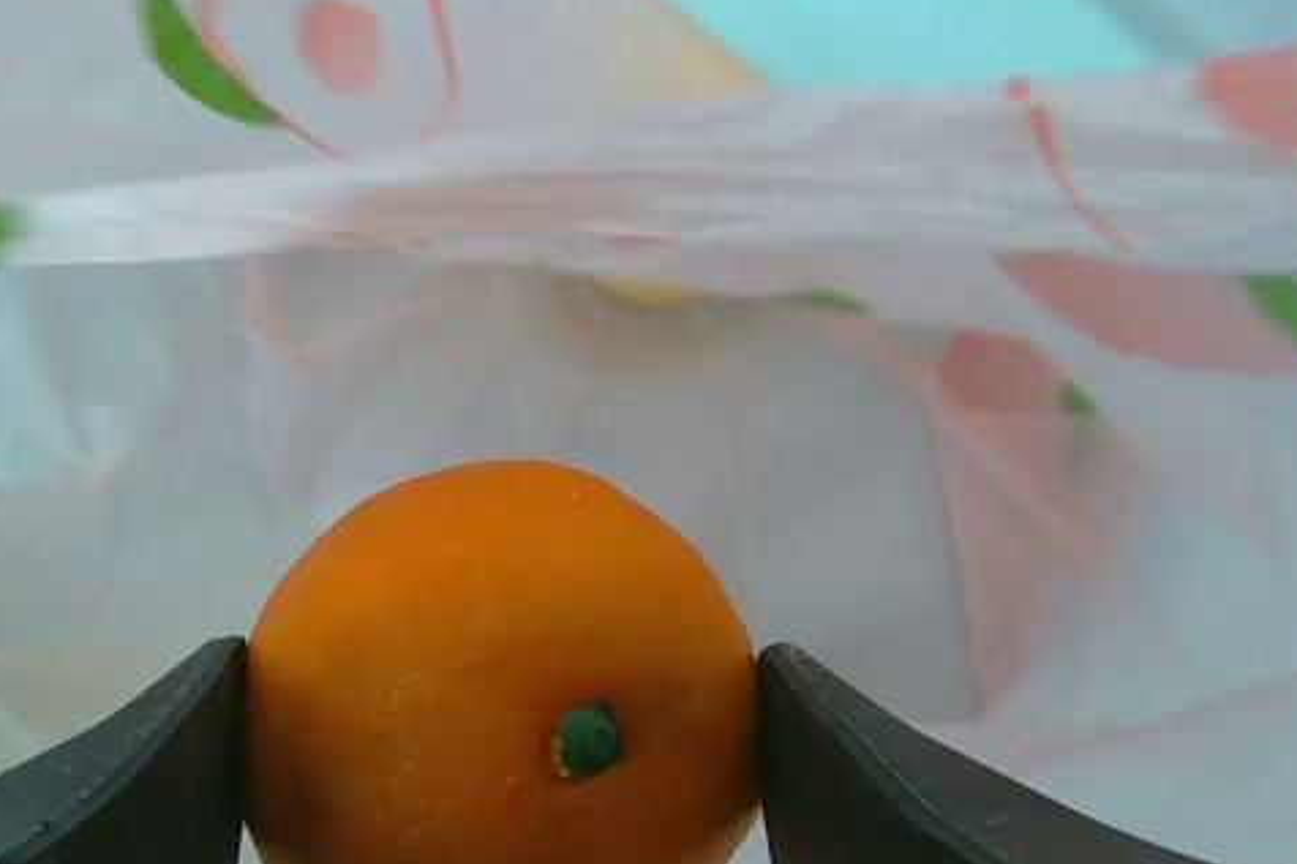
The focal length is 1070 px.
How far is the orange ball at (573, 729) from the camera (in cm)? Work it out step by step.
Actual span ≈ 6.4 cm
Edge pixels: (249, 729), (753, 729)
Span in pixels = 753 − 249 = 504 px
Distance = focal length × actual span ÷ span in pixels = 1070 × 6.4 ÷ 504 = 13.6 cm
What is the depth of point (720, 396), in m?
0.34
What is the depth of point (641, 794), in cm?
13.0
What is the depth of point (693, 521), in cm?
33.2
